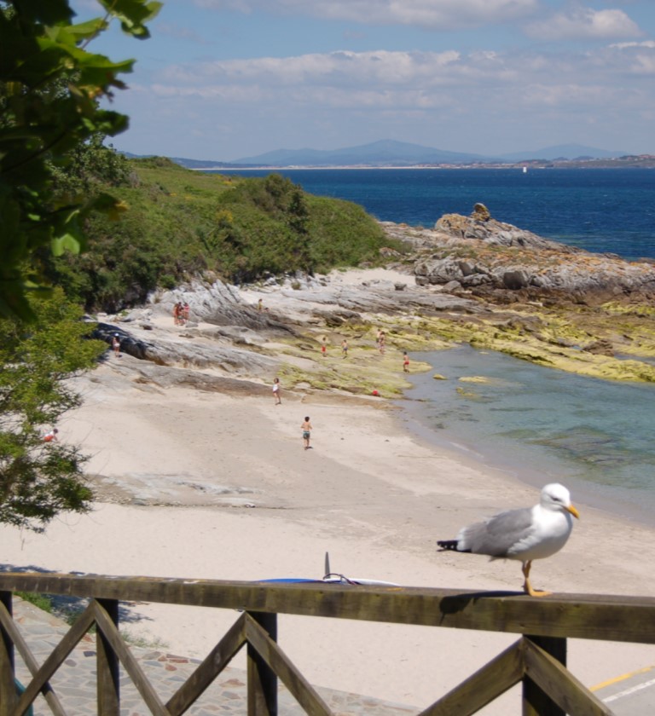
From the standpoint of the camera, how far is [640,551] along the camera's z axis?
58.0 feet

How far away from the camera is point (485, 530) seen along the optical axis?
316cm

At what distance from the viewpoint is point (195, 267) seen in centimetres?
4169

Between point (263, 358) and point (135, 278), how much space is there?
7592 mm

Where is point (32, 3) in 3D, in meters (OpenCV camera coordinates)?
(-0.77, -0.92, 2.31)

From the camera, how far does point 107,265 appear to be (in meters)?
34.9

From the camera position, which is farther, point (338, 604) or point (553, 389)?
point (553, 389)

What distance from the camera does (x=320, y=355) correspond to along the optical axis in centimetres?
3538

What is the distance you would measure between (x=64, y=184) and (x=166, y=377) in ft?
25.5

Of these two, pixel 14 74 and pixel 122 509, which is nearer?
pixel 14 74

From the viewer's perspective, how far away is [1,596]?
14.0ft

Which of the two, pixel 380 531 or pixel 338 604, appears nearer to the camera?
pixel 338 604

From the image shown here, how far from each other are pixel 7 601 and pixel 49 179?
2514 millimetres

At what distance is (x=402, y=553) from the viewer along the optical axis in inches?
650

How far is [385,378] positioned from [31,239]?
30942mm

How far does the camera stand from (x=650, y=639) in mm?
2264

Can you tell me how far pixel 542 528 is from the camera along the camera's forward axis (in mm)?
2939

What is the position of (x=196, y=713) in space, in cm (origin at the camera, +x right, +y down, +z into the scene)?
(-94, 254, 634)

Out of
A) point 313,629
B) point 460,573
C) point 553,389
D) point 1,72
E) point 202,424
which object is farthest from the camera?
point 553,389

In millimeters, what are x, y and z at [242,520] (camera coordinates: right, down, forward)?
(-1704, 3262, 17781)

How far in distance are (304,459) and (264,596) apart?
20.4 m

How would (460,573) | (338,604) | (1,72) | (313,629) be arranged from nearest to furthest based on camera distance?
1. (1,72)
2. (338,604)
3. (313,629)
4. (460,573)

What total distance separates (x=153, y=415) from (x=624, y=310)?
2988 cm
